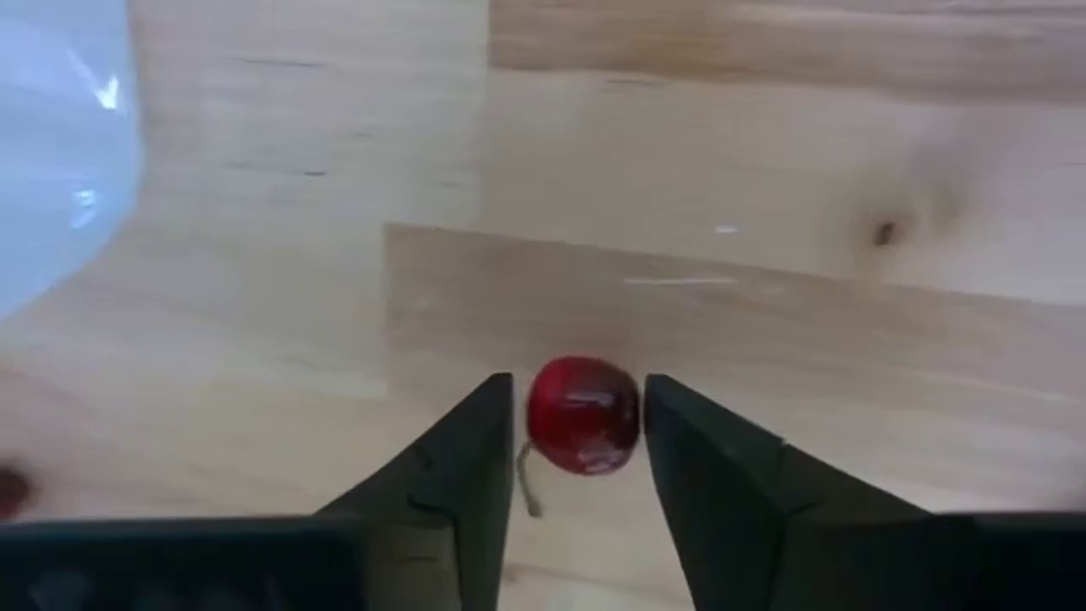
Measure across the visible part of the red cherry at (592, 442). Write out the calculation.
True size ≈ 2.0 cm
Opposite edges: (526, 430), (631, 449)
Apparent size = √((631 - 526)² + (449 - 430)²) = 107 px
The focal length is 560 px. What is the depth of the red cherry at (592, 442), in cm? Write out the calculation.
Depth = focal length × true size / apparent size = 560 × 2.0 / 107 = 10.5 cm
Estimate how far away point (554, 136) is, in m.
0.098
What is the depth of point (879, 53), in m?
0.085
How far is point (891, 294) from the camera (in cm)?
9.9
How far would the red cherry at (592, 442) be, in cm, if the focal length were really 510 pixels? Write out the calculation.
Depth = focal length × true size / apparent size = 510 × 2.0 / 107 = 9.5 cm
